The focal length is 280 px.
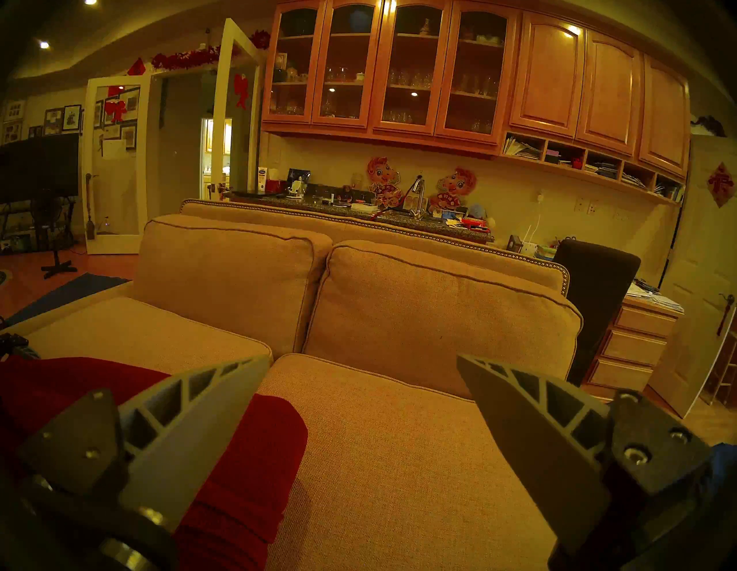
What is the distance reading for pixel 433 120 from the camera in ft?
5.56

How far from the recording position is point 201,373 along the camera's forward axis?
0.08 meters

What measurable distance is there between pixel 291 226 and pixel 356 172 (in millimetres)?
1499

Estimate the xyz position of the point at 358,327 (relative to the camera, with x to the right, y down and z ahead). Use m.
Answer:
(-0.011, 0.103, 0.650)

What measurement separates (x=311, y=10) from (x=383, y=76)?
2.570 ft

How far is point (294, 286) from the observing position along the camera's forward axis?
71.8 centimetres

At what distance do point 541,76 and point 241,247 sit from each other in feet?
6.39

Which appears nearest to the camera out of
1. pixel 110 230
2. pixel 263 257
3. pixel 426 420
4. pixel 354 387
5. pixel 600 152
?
pixel 426 420

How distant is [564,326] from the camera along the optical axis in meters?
0.59

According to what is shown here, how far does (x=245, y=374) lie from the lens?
91mm

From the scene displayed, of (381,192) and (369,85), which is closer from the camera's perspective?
(369,85)

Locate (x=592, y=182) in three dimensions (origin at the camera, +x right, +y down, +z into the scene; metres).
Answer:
(1.641, -0.716, 1.757)

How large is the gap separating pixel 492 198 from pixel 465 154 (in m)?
0.38

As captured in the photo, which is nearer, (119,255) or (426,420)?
(426,420)

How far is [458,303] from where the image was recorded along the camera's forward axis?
0.62 metres

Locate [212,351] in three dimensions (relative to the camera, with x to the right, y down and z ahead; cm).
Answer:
(-32.4, 14.6, 57.6)

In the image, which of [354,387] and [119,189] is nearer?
[354,387]

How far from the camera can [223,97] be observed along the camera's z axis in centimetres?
163.2

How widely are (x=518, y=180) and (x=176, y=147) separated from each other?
3.71m

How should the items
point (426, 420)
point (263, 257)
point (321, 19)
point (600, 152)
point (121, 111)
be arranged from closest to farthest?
point (426, 420) → point (263, 257) → point (600, 152) → point (321, 19) → point (121, 111)

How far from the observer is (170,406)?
70 millimetres

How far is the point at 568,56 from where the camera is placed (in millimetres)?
1333

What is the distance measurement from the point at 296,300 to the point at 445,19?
2.00 meters
